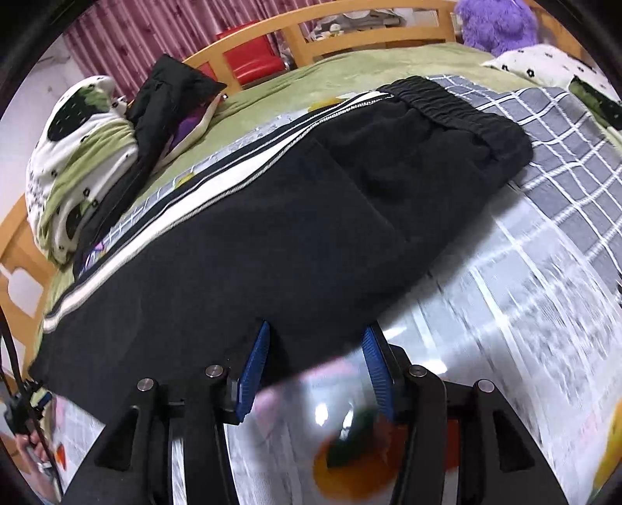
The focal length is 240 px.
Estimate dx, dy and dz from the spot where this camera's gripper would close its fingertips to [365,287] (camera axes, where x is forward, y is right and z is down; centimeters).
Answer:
(0.3, 2.7, -2.4)

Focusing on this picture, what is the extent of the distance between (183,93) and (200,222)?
512 mm

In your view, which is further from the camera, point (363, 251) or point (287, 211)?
point (287, 211)

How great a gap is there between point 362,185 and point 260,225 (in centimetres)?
8.1

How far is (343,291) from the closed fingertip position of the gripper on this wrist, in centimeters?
2.6

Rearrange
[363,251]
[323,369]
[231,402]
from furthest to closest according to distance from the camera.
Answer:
[363,251], [323,369], [231,402]

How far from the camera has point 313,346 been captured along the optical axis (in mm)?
124

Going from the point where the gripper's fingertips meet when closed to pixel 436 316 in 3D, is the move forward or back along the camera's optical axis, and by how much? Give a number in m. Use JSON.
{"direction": "back", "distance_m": 0.019}

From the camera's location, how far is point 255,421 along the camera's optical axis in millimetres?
108

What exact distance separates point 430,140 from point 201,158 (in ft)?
1.324

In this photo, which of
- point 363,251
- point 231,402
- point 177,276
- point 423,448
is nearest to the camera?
point 423,448

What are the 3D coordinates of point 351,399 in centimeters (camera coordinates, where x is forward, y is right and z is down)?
(10.2, 1.7, 6.6)

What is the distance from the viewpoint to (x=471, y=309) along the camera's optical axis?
10.4 cm

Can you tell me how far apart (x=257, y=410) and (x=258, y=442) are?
20 mm

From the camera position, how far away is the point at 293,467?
0.088 meters

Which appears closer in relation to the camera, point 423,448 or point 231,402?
point 423,448

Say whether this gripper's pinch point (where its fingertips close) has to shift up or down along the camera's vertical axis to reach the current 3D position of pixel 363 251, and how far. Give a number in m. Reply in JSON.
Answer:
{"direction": "up", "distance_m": 0.044}

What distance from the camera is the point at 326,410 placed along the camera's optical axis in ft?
0.336

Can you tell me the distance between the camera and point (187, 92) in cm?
43.1

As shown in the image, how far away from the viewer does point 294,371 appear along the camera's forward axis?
4.73 inches

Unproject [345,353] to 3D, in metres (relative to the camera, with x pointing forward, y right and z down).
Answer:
(0.121, 0.016, 0.047)

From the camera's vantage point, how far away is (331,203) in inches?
6.42

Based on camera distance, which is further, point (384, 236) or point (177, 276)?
point (177, 276)

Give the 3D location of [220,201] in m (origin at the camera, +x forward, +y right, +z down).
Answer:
(0.205, -0.088, -0.059)

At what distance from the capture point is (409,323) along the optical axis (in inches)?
4.49

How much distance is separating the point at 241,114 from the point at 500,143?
21.97 inches

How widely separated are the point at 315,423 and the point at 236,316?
7.9cm
